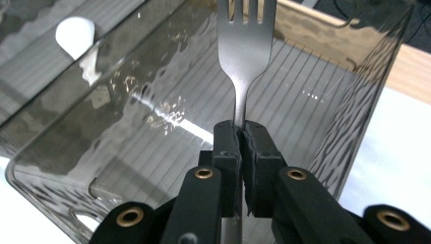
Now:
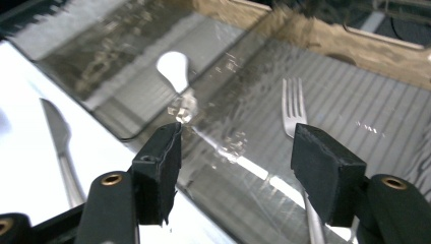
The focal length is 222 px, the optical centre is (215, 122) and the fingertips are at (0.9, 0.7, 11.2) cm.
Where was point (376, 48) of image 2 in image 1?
[299, 21]
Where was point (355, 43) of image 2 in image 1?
[282, 15]
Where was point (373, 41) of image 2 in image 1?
[297, 13]
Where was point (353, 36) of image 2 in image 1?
[280, 7]
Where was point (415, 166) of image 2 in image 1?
[323, 147]
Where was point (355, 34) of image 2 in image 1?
[281, 5]
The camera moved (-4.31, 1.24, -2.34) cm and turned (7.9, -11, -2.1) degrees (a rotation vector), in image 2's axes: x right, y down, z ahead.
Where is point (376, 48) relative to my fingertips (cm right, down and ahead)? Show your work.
In image 1: (299, 21)
Lens distortion: small
Without the rotation = (299, 21) rotated by (-7.9, 11, 2.1) degrees = (349, 52)
Parallax in x = 349 − 376 = -27 px
Pixels from centre = 349 − 215 = 134 px
Depth = (focal length × move right − pixels from centre × move ahead) ÷ parallax = (222 × (-4.31) − 134 × (-2.34)) ÷ (-27) = (-956.82 − (-313.56)) ÷ (-27) = -643.26 ÷ (-27) = 23.8 cm
Right of the camera ≈ 17.5 cm
Down from the camera ≈ -8.0 cm
Offset = (right, down, depth) − fingertips = (17.5, -8.0, 23.8) − (0.9, 0.7, 11.2) = (16.6, -8.7, 12.6) cm
Is that point where the fingertips would close? no
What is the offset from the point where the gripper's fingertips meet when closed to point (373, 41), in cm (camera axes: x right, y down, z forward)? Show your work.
In image 1: (297, 13)
Lens distortion: small
Without the rotation = (297, 13) rotated by (-7.9, 11, 2.1) degrees = (347, 44)
Parallax in x = 347 − 373 = -26 px
Pixels from centre = 347 − 215 = 132 px
Depth = (focal length × move right − pixels from centre × move ahead) ÷ parallax = (222 × (-4.31) − 132 × (-2.34)) ÷ (-26) = (-956.82 − (-308.88)) ÷ (-26) = -647.94 ÷ (-26) = 24.9 cm
Right of the camera ≈ 18.0 cm
Down from the camera ≈ -9.2 cm
Offset = (right, down, depth) − fingertips = (18.0, -9.2, 24.9) − (0.9, 0.7, 11.2) = (17.1, -9.9, 13.7) cm
Is that point where the fingertips would close? no
